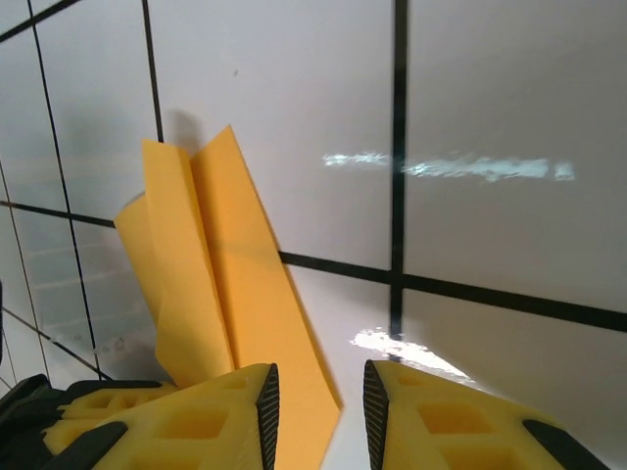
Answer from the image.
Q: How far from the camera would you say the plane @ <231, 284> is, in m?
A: 0.142 metres.
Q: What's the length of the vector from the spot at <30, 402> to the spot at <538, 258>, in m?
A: 0.193 metres.
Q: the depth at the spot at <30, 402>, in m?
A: 0.159 metres.
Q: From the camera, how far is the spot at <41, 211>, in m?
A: 0.242 metres.
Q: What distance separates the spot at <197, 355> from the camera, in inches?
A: 6.2 inches.
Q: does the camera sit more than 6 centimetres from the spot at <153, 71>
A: Yes.
